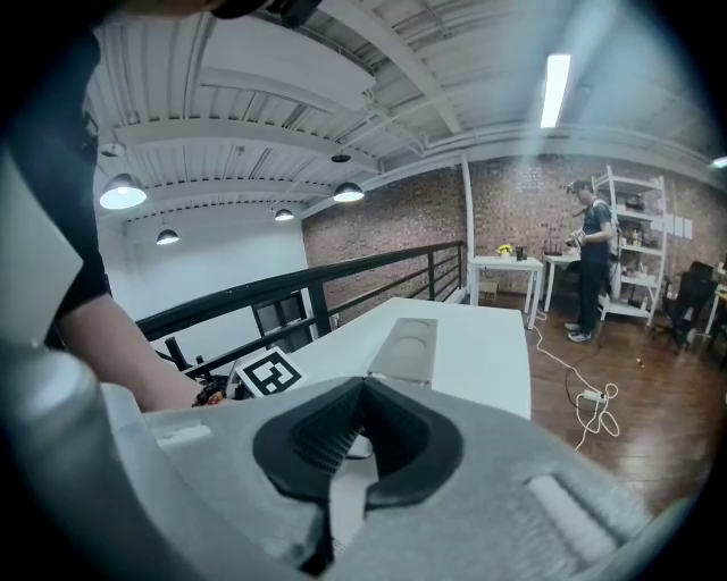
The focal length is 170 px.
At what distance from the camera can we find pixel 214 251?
3441mm

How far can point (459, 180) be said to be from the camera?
2.329 metres

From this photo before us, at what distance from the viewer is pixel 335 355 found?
463 mm

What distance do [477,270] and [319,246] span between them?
14.270ft

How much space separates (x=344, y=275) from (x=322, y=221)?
176.64 inches

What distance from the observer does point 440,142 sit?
74.67 inches

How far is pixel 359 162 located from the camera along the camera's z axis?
8.629 ft

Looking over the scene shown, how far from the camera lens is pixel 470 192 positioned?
220.2 centimetres

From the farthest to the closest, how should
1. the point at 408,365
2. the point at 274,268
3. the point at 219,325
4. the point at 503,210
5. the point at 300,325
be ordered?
1. the point at 274,268
2. the point at 219,325
3. the point at 503,210
4. the point at 300,325
5. the point at 408,365

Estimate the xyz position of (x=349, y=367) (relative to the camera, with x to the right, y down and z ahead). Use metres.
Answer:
(-0.043, 0.186, 0.411)

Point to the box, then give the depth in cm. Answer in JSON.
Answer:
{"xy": [408, 347], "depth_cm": 34.5}

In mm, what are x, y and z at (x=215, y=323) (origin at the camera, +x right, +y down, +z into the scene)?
(-3680, 757, 3371)

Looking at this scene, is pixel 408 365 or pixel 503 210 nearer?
pixel 408 365

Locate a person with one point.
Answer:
(590, 255)

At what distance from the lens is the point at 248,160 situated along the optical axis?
2.068m

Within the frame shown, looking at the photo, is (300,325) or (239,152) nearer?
(300,325)

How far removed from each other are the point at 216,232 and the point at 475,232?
5.644 metres

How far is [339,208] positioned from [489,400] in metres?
4.650

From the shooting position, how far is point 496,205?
2.086m
